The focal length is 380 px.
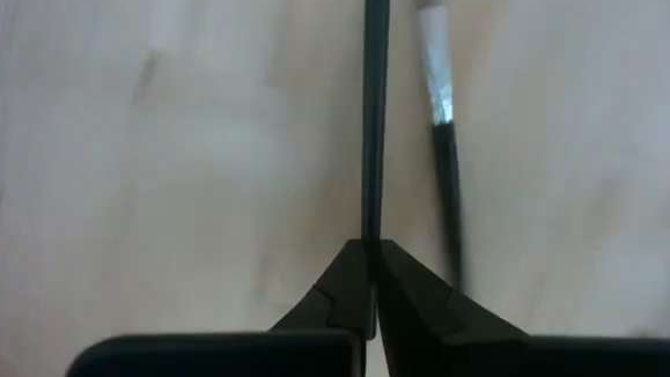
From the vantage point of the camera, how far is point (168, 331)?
0.118m

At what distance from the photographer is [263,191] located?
0.110m

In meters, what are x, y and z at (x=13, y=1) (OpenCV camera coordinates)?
(-0.083, -0.048, 0.098)

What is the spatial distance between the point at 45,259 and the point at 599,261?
171 millimetres

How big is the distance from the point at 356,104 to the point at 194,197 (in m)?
0.054

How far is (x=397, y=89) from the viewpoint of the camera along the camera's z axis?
105 millimetres

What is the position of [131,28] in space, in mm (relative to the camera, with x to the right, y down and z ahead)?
(-54, -42, 100)

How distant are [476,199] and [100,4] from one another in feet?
0.384

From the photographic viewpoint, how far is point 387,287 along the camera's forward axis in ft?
0.285

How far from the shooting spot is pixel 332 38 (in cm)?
10.2

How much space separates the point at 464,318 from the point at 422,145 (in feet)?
0.188

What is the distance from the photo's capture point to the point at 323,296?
2.78 inches

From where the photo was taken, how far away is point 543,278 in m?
0.118

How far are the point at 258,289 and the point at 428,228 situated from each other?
2.18 inches

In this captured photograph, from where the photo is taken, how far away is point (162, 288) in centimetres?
11.5

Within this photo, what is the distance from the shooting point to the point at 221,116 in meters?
0.105

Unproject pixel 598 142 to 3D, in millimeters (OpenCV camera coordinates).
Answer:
(80, -14, 110)

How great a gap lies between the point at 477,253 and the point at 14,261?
139 millimetres
